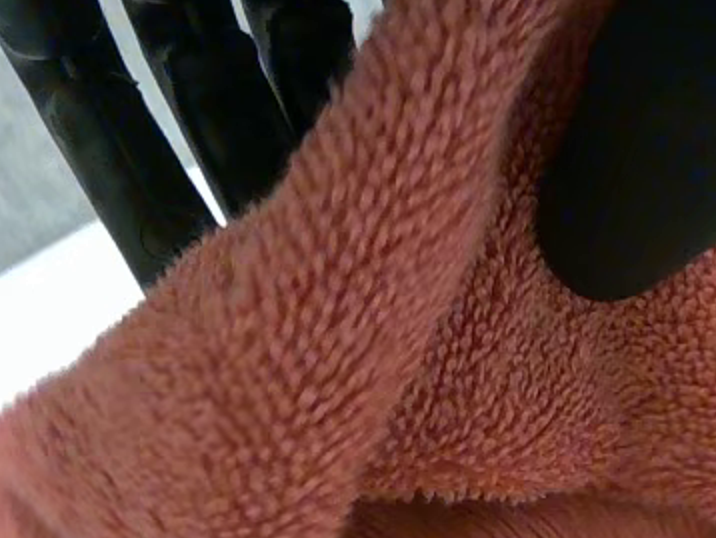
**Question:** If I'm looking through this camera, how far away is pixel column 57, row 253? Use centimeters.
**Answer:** 58.6 centimeters

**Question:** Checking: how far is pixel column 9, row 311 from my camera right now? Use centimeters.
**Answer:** 49.2 centimeters

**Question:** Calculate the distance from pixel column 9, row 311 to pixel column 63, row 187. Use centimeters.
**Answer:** 15.6 centimeters

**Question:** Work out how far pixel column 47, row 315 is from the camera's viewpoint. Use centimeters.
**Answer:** 45.2 centimeters

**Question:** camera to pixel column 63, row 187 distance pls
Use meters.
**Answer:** 0.620 meters

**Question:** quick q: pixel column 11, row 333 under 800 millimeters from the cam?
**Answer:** Yes

